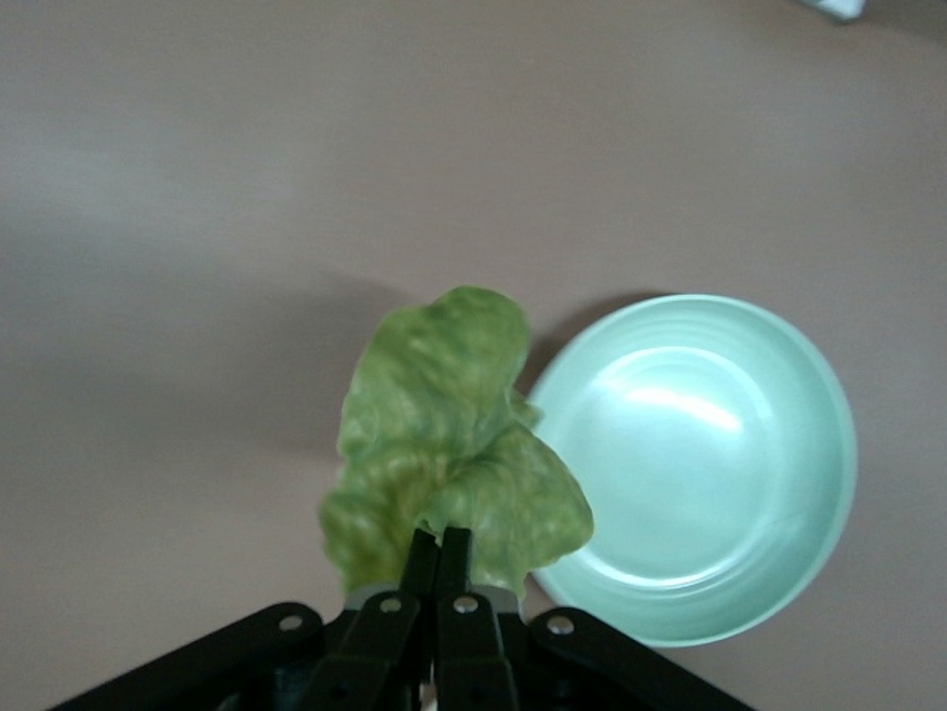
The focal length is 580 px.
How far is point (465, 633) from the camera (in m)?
0.107
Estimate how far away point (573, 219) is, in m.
0.321
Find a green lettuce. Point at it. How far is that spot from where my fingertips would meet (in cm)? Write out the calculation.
Where the fingertips would meet: at (442, 578), depth ≈ 16.4 cm
Green lettuce: at (438, 448), depth ≈ 16.0 cm
Ahead = object depth - fingertip depth = 16.0 - 16.4 = -0.4 cm
Right of the fingertips ≈ -0.1 cm
Down from the fingertips ≈ -3.8 cm
Straight-line distance = sqrt(ahead^2 + right^2 + down^2) = sqrt((-0.4)^2 + (-0.1)^2 + (-3.8)^2) = 3.8 cm
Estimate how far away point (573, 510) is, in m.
0.174
